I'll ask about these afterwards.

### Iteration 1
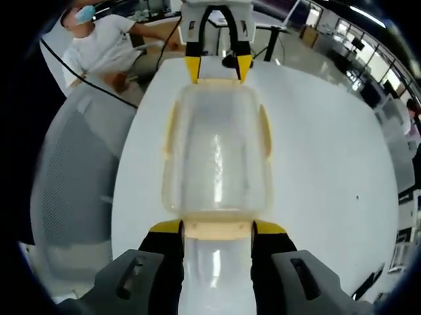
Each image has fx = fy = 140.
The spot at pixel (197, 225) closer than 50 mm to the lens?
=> no
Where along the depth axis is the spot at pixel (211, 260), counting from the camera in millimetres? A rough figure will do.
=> 183

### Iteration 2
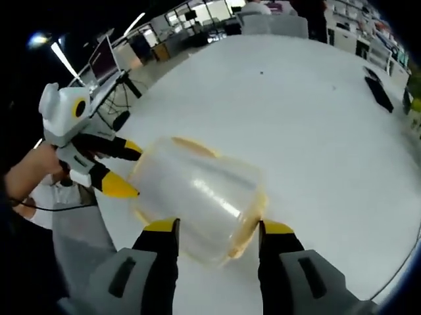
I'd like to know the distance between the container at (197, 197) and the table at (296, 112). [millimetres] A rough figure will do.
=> 237
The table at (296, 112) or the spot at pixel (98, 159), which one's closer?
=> table at (296, 112)
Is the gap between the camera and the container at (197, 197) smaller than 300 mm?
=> yes
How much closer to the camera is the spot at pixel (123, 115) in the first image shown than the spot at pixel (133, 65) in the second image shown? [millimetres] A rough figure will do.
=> 3460

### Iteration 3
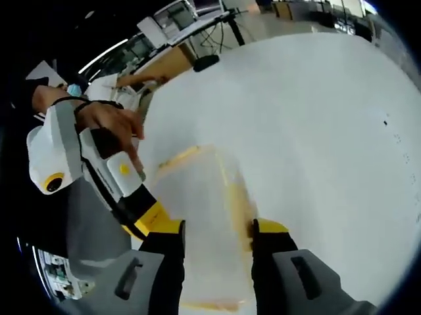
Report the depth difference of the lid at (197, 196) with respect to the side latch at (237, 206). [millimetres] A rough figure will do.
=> 34
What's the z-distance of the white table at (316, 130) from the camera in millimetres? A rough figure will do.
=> 168
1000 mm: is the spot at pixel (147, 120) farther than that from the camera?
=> no
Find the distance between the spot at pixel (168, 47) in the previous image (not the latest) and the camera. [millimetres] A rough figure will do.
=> 3234

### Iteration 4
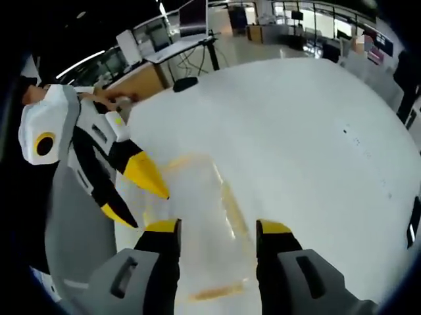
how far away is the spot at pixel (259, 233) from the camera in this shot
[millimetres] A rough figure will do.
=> 85
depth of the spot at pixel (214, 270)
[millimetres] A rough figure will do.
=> 156
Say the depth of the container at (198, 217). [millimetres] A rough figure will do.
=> 209
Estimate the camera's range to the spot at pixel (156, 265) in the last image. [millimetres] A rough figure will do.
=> 46
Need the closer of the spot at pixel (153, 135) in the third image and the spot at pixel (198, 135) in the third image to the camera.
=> spot at pixel (198, 135) in the third image
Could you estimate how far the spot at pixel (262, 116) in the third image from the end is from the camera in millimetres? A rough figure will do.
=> 245
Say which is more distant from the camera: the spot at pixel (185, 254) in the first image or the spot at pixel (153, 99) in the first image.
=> spot at pixel (153, 99) in the first image
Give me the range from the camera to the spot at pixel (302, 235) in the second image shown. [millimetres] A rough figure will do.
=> 135
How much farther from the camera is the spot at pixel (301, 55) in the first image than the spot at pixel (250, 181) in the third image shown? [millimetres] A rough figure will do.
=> 1900
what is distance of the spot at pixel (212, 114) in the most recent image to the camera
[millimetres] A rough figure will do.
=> 339
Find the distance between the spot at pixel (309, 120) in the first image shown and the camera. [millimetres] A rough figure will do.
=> 293
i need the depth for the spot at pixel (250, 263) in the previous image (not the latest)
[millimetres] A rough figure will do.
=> 138
